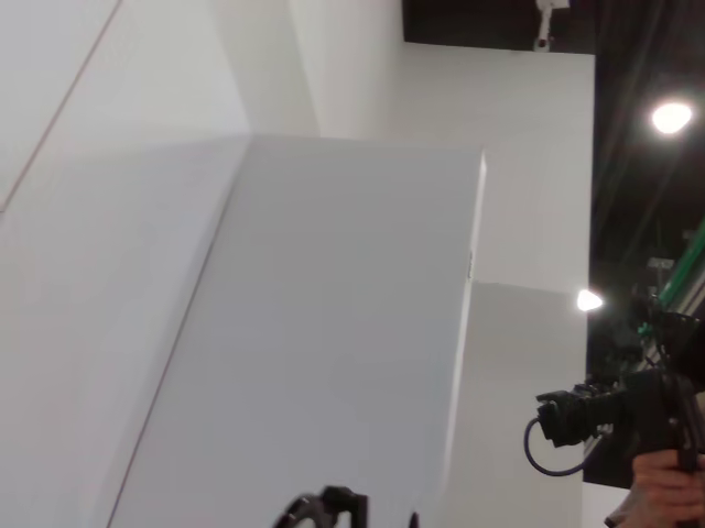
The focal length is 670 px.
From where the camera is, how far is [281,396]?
35.35 inches

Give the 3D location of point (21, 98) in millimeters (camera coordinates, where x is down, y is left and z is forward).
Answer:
(-152, 290, 607)

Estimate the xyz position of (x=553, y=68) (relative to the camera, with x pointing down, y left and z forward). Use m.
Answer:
(-0.784, -0.820, 2.665)

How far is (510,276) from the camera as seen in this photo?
2.182 m

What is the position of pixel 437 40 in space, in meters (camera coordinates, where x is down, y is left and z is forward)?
(-0.937, -0.381, 2.778)

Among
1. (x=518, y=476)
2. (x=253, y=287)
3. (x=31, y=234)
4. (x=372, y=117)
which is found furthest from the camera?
(x=372, y=117)

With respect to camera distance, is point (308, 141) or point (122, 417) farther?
point (308, 141)

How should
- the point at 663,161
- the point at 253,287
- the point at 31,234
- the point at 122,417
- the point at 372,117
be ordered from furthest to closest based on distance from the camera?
1. the point at 663,161
2. the point at 372,117
3. the point at 253,287
4. the point at 122,417
5. the point at 31,234

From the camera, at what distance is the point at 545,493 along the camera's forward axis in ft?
5.959

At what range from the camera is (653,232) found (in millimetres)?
4724

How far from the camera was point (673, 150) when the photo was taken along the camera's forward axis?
4.059 meters

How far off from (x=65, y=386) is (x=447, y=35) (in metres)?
2.442

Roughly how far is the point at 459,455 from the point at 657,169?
3066 millimetres

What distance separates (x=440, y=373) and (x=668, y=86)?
347.4 centimetres

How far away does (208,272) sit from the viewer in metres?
1.010

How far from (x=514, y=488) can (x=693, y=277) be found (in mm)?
2767

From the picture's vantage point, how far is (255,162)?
1.113m

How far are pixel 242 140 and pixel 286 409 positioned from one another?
0.469 m

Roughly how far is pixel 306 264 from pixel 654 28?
3225 mm

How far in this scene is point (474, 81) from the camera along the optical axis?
8.730ft

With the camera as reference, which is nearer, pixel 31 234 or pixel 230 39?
pixel 31 234

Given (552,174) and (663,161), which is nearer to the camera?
(552,174)

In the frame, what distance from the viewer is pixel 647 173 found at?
4286 mm
